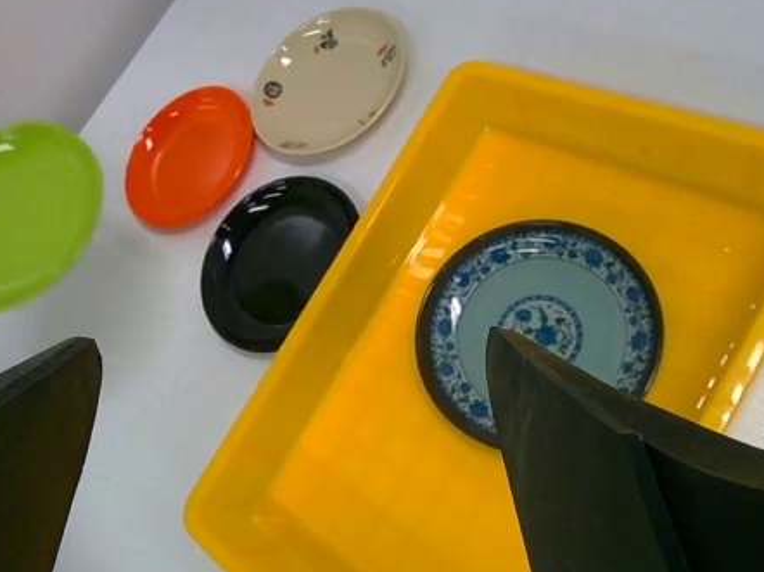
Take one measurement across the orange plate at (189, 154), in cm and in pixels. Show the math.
True size: about 15.0 cm
Opposite edges: (135, 213), (246, 102)
Apparent size = sqrt((246 - 135)^2 + (213 - 102)^2) = 157 px
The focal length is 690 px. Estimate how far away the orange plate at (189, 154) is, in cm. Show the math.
Distance from the camera = focal length * true size / apparent size = 690 * 15.0 / 157 = 65.9 cm
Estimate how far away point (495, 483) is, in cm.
41.2
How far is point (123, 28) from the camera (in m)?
0.810
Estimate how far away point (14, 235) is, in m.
0.486
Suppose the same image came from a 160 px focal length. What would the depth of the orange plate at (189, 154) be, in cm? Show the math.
Distance from the camera = focal length * true size / apparent size = 160 * 15.0 / 157 = 15.3 cm
